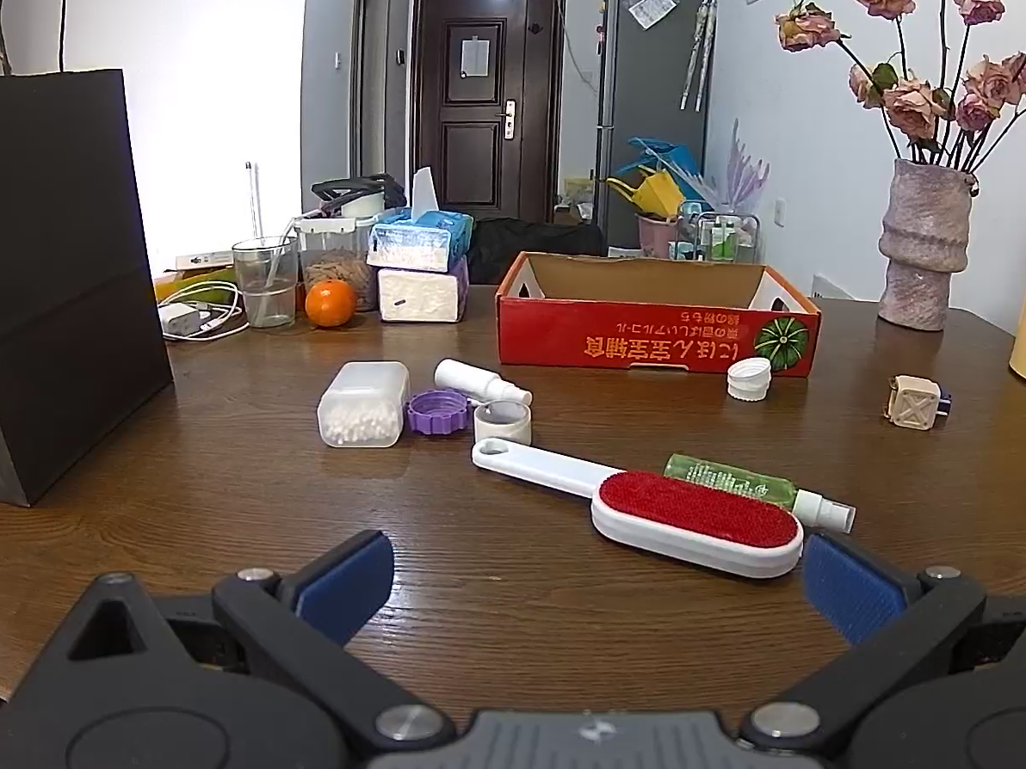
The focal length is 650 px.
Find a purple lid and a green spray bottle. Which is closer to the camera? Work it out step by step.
Purple lid: at (434, 412), depth ≈ 51.0 cm
Green spray bottle: at (746, 489), depth ≈ 39.9 cm
Compare the depths: 39.9 < 51.0
Answer: green spray bottle
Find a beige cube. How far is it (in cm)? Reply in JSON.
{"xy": [911, 402], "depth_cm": 54.4}
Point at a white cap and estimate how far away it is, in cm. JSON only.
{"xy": [748, 378], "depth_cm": 58.3}
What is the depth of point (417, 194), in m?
0.727
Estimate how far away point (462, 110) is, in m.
4.595
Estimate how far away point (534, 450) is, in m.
0.450
